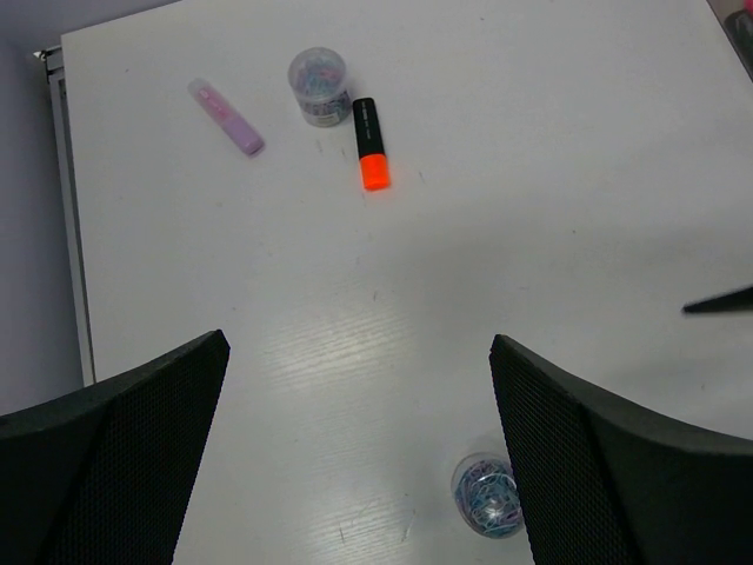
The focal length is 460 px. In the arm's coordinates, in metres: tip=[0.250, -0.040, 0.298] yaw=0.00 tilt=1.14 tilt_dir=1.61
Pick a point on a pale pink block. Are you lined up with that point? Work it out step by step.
Pale pink block: at (227, 117)
Spot straight below the gripper: (395, 385)
Error right in the image: about -0.183 m
Error up in the image: about 0.282 m
Image right, in the arm's axes = (cos(yaw), sin(yaw)) = (cos(0.00), sin(0.00)) = (1.000, 0.000)
Image up, in the arm's axes = (-sin(yaw), cos(yaw)) = (0.000, 1.000)
Move = error right * image right + error up * image up = -0.183 * (1.000, 0.000) + 0.282 * (0.000, 1.000) = (-0.183, 0.282) m
Target = tip + move = (0.250, -0.040) + (-0.183, 0.282) = (0.067, 0.242) m
Length of the move = sqrt((-0.183)^2 + 0.282^2) = 0.336 m
Lined up (within 0.02 m)? 0.336 >= 0.02, so no
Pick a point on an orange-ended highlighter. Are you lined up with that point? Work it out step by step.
Orange-ended highlighter: at (370, 144)
Spot straight below the gripper: (395, 385)
Error right in the image: about -0.027 m
Error up in the image: about 0.242 m
Image right, in the arm's axes = (cos(yaw), sin(yaw)) = (cos(0.00), sin(0.00)) = (1.000, 0.000)
Image up, in the arm's axes = (-sin(yaw), cos(yaw)) = (0.000, 1.000)
Move = error right * image right + error up * image up = -0.027 * (1.000, 0.000) + 0.242 * (0.000, 1.000) = (-0.027, 0.242) m
Target = tip + move = (0.250, -0.040) + (-0.027, 0.242) = (0.223, 0.202) m
Length of the move = sqrt((-0.027)^2 + 0.242^2) = 0.244 m
Lined up (within 0.02 m)? 0.244 >= 0.02, so no
